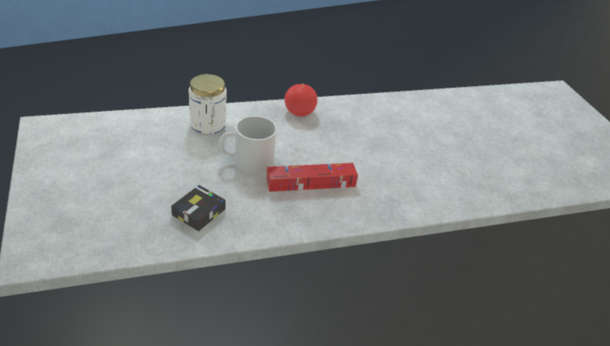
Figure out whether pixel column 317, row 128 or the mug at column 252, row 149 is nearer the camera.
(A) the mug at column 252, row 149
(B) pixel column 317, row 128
A
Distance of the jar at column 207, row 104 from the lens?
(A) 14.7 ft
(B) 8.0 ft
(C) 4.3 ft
C
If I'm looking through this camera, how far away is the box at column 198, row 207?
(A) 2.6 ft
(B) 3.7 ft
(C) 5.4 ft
B
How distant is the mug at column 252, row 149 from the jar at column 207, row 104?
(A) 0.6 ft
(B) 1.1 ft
A
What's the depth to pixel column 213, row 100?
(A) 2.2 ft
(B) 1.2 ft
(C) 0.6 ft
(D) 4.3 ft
D
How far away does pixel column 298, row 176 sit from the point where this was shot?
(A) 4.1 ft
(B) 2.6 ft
A
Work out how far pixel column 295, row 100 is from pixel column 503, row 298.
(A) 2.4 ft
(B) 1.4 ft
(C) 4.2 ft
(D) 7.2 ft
C
